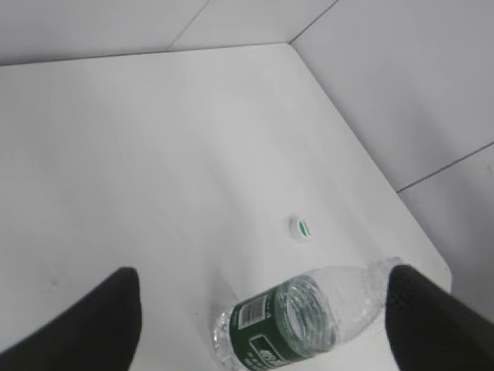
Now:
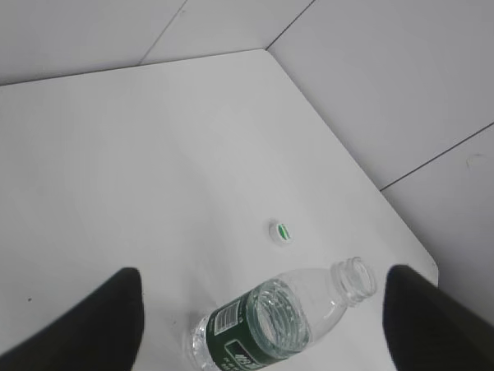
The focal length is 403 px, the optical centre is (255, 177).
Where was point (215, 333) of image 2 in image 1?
[239, 327]
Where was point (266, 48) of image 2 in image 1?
[289, 43]
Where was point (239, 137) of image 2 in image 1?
[261, 131]
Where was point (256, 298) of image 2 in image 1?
[285, 294]
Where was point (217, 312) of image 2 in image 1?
[241, 306]
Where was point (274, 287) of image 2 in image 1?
[303, 284]
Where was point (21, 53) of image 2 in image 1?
[55, 32]
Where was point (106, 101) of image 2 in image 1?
[134, 87]
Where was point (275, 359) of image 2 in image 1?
[302, 357]
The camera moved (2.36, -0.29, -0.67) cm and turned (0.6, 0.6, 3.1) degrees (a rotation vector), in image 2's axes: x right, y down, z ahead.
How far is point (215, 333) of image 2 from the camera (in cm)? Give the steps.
Match in image 1: (239, 327)
Lens distortion: small
Corrected for the turn = (239, 327) rotated by (-0.6, -0.6, -3.1) degrees = (243, 333)
Disparity in x = 243 - 215 = 28 px
Pixels from centre = 243 - 255 = -12 px
Depth = (focal length × move right - pixels from centre × move ahead) / disparity = (403 × 2.36 - (-12) × (-0.67)) / 28 = (951.08 - 8.04) / 28 = 943.04 / 28 = 33.7 cm
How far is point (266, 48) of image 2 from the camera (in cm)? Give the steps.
Match in image 1: (289, 43)
Lens distortion: small
Corrected for the turn = (289, 43) rotated by (-0.6, -0.6, -3.1) degrees = (277, 46)
Disparity in x = 277 - 266 = 11 px
Pixels from centre = 277 - 255 = 22 px
Depth = (focal length × move right - pixels from centre × move ahead) / disparity = (403 × 2.36 - 22 × (-0.67)) / 11 = (951.08 - (-14.74)) / 11 = 965.82 / 11 = 87.8 cm
